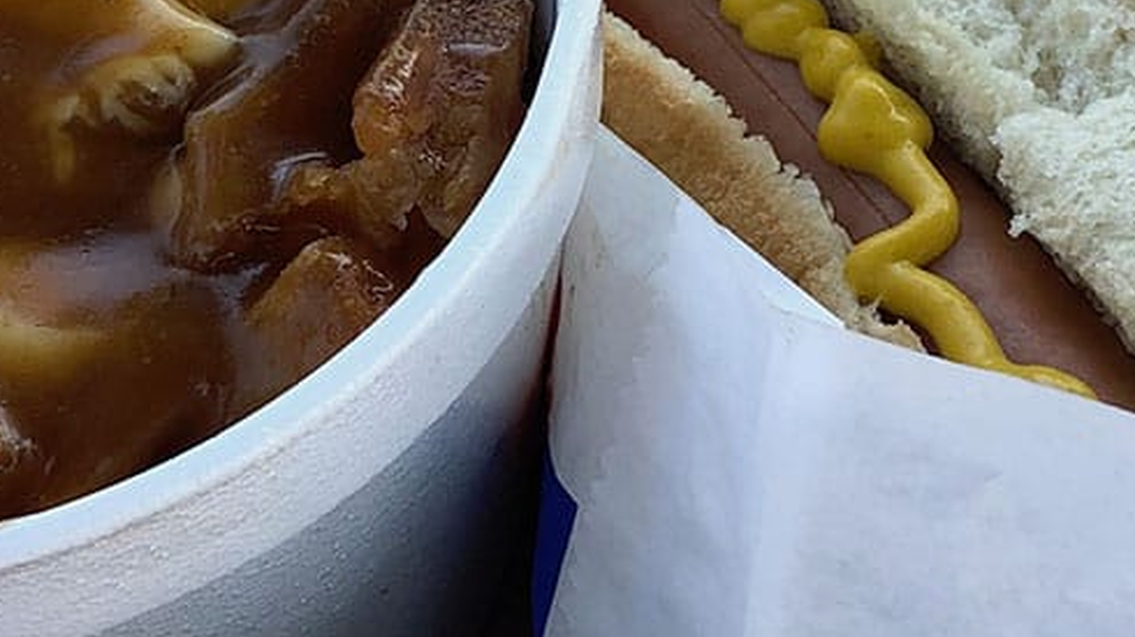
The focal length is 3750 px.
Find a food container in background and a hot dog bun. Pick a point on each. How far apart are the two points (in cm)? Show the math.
Food container in background: pixel (93, 596), depth: about 26.0 cm
Hot dog bun: pixel (730, 172), depth: about 32.7 cm
Gap across the image: about 6.1 cm
Depth gap = 32.7 - 26.0 = 6.7 cm
Distance = sqrt(gap across the image^2 + depth gap^2) = sqrt(6.1^2 + 6.7^2) = 9.1 cm
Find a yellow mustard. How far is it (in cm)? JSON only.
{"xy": [818, 56], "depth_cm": 32.8}
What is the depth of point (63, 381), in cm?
26.5
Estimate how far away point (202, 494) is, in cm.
25.5
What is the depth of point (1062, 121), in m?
0.319
